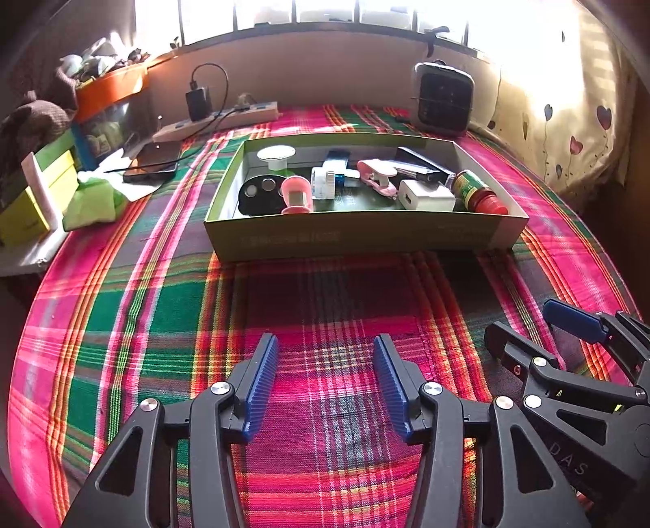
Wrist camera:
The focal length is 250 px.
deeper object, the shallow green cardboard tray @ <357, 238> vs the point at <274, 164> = the point at <274, 164>
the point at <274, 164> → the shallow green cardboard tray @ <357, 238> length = 113 mm
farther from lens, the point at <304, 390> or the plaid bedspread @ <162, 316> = the plaid bedspread @ <162, 316>
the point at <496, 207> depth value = 167 mm
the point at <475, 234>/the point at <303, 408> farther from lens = the point at <475, 234>
